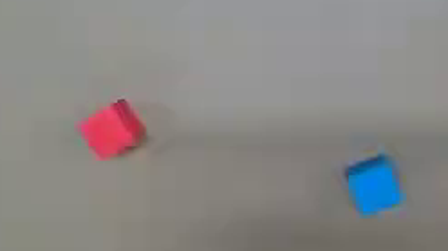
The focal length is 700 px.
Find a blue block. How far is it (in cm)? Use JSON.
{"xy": [373, 181], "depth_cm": 56.0}
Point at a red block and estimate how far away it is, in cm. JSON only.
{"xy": [116, 130], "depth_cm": 56.1}
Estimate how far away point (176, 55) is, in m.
0.579
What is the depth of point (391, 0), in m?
0.563
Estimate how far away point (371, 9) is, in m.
0.565
